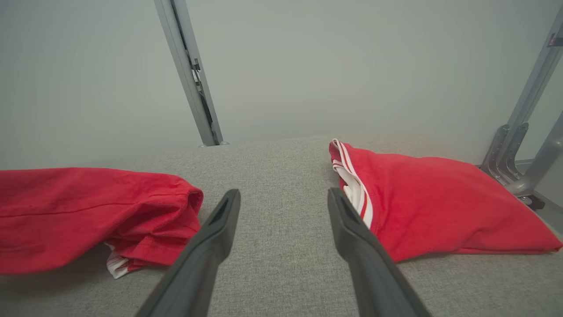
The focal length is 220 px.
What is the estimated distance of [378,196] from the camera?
232 mm

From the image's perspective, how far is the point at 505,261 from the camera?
194mm

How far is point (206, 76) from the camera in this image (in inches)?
25.30

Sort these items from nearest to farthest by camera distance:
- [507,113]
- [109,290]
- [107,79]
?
1. [109,290]
2. [107,79]
3. [507,113]

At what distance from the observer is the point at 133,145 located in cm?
76.0

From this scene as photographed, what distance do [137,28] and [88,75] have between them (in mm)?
220

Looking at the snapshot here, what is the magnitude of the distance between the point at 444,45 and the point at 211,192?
719mm

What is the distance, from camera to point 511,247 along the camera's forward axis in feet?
0.64

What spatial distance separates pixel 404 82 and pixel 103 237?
30.13 inches

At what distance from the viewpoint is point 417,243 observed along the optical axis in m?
0.20

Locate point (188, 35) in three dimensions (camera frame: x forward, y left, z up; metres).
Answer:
(0.579, 0.251, 0.380)

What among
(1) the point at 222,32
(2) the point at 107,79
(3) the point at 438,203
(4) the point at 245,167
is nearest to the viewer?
(3) the point at 438,203

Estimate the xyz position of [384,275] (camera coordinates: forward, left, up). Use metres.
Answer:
(0.063, -0.030, -0.029)

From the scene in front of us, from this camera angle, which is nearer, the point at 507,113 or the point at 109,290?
the point at 109,290

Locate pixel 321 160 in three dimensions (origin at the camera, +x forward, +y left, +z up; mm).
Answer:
(355, -65, 25)

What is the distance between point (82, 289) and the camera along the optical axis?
201 millimetres

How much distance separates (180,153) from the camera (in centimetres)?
44.0

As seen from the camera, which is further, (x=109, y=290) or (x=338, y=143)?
(x=338, y=143)

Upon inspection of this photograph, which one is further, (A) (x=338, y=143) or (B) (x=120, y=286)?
(A) (x=338, y=143)

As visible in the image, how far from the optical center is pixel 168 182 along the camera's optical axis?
213mm

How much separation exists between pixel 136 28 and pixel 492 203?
0.81 meters

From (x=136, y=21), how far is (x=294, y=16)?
41.0 centimetres

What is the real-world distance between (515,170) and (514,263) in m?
0.86
